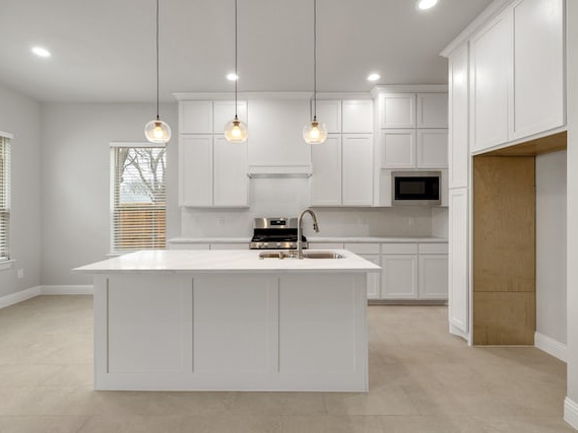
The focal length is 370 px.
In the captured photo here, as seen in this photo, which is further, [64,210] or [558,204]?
[64,210]

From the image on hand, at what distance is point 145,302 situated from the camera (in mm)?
2452

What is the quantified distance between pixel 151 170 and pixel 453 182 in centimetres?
408

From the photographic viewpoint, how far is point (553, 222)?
3.22 metres

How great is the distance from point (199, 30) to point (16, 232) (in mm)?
3783

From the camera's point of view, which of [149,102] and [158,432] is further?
[149,102]

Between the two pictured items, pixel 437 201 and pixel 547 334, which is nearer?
pixel 547 334

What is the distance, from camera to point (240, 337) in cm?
247

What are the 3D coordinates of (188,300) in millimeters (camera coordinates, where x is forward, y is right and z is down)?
(2467, -683, 571)

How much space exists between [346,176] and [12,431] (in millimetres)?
4200

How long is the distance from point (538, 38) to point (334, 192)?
286cm

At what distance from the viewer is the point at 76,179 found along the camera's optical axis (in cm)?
535

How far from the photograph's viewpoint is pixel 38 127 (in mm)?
5283

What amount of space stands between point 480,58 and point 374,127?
1870 millimetres

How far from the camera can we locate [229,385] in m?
2.47

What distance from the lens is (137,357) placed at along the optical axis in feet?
8.07

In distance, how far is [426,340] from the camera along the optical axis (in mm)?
3550

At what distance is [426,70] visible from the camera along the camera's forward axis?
14.2 feet

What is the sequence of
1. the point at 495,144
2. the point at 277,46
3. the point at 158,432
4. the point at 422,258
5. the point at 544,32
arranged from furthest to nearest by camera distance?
1. the point at 422,258
2. the point at 277,46
3. the point at 495,144
4. the point at 544,32
5. the point at 158,432

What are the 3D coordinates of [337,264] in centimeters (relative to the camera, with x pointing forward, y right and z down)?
(244, 32, 32)

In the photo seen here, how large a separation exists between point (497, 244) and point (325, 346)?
1.96 metres

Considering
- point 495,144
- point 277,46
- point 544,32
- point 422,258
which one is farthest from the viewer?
point 422,258

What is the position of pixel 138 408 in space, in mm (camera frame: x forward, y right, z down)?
(2257, -936, 1194)
